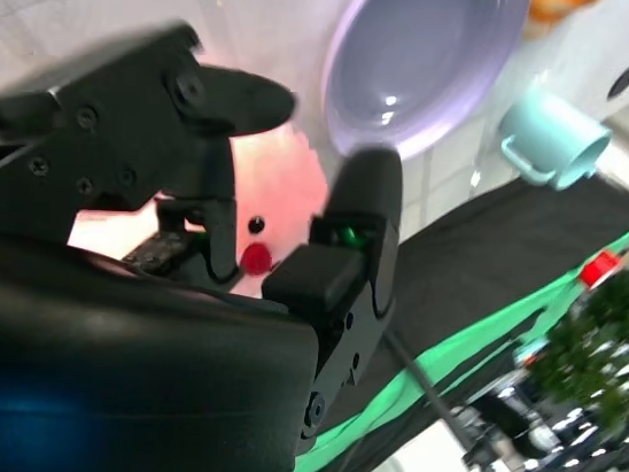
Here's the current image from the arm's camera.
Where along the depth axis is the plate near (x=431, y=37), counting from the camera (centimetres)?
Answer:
Roughly 33.5 cm.
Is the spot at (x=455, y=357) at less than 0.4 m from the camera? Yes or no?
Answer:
No
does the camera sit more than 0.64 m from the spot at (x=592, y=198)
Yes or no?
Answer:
Yes
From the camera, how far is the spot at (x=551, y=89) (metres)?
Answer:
Close to 0.507 m.
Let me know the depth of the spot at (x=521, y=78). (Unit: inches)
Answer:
I'd estimate 17.8 in.
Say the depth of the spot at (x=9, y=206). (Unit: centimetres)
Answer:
I'd say 6.6 cm.
